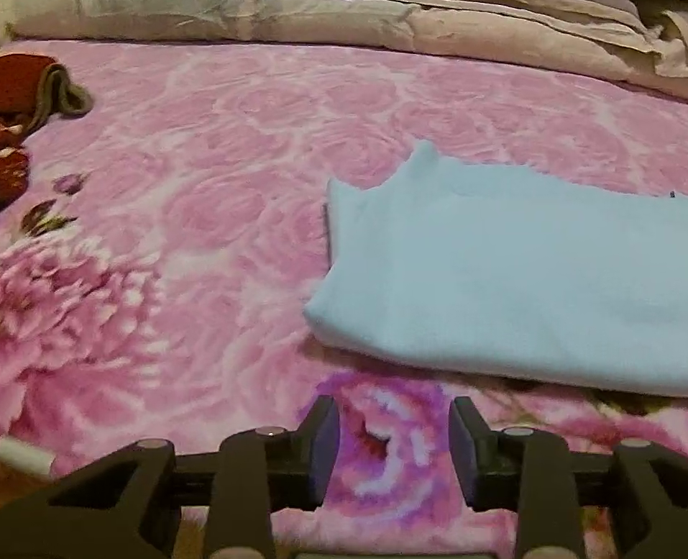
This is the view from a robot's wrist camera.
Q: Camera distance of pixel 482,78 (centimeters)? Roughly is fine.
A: ~72 centimeters
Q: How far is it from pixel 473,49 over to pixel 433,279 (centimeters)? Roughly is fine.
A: ~55 centimeters
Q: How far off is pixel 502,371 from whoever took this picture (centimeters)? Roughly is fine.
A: ~31 centimeters
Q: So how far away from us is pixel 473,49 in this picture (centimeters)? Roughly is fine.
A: ~75 centimeters
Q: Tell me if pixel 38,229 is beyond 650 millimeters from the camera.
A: no
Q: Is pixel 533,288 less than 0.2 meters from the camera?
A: no
